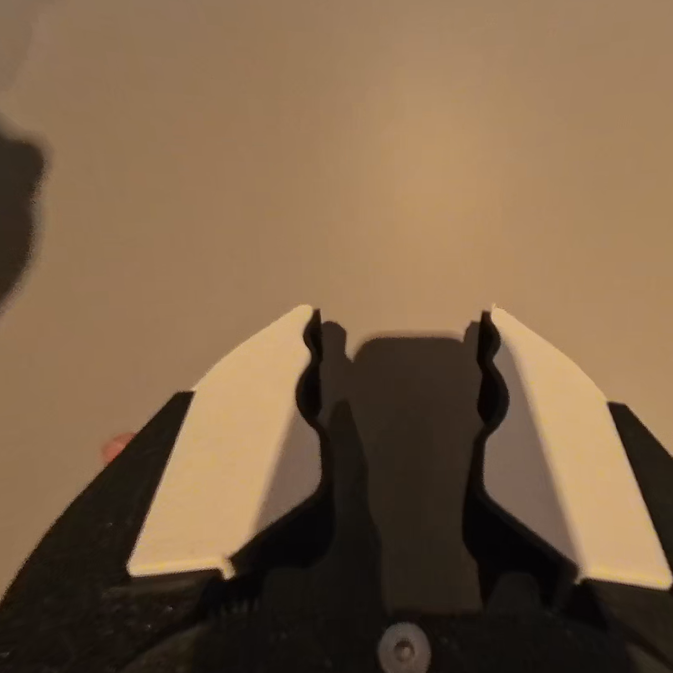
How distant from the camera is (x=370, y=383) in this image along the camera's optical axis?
171 mm

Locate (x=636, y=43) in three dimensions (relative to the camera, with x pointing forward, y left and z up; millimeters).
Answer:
(177, -132, 128)

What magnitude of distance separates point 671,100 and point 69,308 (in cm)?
27.4

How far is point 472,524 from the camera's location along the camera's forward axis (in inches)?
2.89

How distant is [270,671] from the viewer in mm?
49

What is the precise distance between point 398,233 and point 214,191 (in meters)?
0.089

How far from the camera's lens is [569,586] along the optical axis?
0.192 ft

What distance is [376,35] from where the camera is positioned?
0.216 m

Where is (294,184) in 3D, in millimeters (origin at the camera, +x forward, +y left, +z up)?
(205, 16, 68)

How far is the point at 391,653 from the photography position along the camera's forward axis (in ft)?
0.167

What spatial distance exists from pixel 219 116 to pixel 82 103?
8.0cm

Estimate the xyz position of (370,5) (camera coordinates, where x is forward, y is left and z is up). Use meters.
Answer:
(0.222, -0.020, 0.164)

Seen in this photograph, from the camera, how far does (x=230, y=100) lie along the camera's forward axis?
229 mm

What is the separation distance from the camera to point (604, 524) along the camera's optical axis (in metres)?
0.063

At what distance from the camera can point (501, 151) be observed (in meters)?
0.181

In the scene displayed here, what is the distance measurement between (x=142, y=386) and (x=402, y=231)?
0.125m

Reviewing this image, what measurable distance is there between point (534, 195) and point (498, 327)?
0.090 meters
